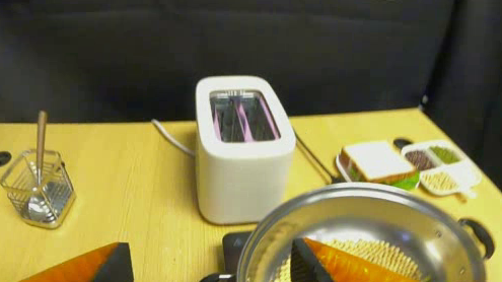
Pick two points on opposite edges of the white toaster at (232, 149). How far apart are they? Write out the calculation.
Actual size ≈ 12.1 cm
Edge pixels: (196, 150), (294, 149)
Size in the image = √((294 − 196)² + (150 − 149)²) = 98 px
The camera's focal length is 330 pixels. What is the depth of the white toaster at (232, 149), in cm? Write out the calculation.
Distance = focal length × actual size ÷ size in the image = 330 × 12.1 ÷ 98 = 40.7 cm
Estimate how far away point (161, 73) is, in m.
0.791
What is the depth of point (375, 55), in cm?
85.1
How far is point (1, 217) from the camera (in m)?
0.436
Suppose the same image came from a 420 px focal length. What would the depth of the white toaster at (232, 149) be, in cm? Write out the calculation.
Distance = focal length × actual size ÷ size in the image = 420 × 12.1 ÷ 98 = 51.9 cm
